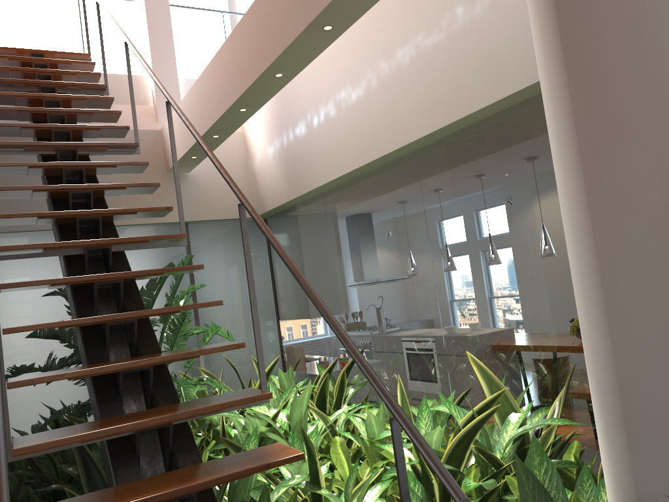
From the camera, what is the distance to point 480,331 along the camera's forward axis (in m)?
3.14

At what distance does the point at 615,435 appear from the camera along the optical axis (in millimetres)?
1386

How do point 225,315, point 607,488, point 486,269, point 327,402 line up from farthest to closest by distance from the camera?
point 225,315 > point 327,402 > point 486,269 > point 607,488

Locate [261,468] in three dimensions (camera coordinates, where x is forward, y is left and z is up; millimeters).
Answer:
(1693, 213, -637)

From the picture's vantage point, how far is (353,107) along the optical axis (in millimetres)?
3771

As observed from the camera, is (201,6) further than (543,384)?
Yes

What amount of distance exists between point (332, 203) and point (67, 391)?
8.37ft

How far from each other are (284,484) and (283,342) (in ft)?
10.5

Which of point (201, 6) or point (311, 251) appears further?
point (201, 6)

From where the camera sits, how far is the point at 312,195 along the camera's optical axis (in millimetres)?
4628

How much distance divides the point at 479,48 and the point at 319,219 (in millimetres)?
2139

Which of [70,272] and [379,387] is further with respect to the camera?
[70,272]

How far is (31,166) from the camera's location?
9.67 ft

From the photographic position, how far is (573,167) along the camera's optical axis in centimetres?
143

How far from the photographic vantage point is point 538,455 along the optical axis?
5.06ft

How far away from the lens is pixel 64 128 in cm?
343

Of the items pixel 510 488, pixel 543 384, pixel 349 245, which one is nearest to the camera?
pixel 510 488

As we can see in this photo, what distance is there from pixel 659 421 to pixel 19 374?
309 centimetres

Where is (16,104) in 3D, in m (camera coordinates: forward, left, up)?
(3.81, 2.09, 0.96)

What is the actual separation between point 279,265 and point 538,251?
2991 mm

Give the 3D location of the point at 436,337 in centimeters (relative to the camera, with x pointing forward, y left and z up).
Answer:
(347, -61, -52)

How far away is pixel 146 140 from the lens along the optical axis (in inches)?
197

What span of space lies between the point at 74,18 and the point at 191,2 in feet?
4.42
